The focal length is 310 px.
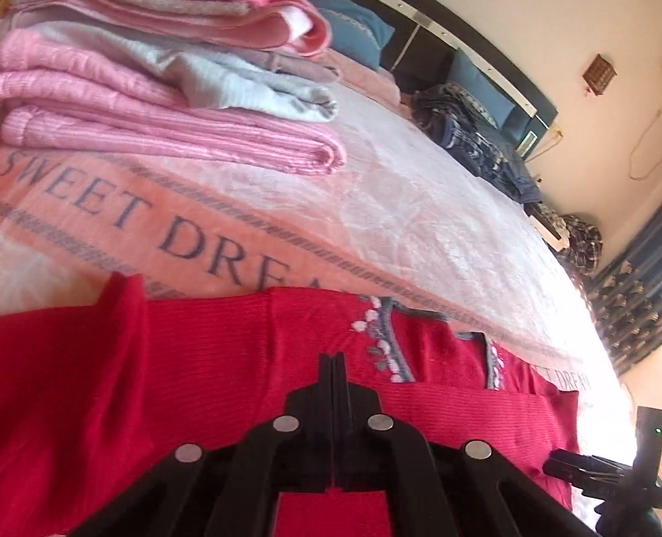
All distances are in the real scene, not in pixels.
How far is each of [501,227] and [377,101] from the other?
2.007 feet

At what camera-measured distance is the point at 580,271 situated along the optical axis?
1904mm

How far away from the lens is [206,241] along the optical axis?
0.788ft

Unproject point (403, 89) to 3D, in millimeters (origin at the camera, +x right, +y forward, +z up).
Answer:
(334, 1255, 831)

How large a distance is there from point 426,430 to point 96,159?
37.9 cm

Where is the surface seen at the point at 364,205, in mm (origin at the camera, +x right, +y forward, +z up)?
(45, 415, 85)

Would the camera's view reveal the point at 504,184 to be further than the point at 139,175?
Yes

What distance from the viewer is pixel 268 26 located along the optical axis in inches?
7.93

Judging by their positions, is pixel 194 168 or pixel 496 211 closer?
pixel 194 168

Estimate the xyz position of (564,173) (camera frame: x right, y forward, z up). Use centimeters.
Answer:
(159.9, 163.8, 67.1)

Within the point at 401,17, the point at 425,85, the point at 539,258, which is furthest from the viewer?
the point at 425,85

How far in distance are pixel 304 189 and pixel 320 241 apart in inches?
3.46

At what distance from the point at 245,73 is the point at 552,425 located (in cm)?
55.1

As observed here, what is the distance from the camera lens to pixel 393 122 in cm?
88.8

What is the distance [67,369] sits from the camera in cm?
12.1

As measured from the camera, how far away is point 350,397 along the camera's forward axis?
0.298 ft

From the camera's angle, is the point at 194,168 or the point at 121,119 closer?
the point at 121,119

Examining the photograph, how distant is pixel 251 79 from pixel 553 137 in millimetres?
2015

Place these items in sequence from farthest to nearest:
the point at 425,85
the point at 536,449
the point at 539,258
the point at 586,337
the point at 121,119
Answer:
the point at 425,85 → the point at 539,258 → the point at 586,337 → the point at 536,449 → the point at 121,119

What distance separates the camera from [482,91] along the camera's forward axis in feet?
3.97

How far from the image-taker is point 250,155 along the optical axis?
0.34 m

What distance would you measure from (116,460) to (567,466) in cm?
39.1

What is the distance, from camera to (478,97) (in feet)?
3.97
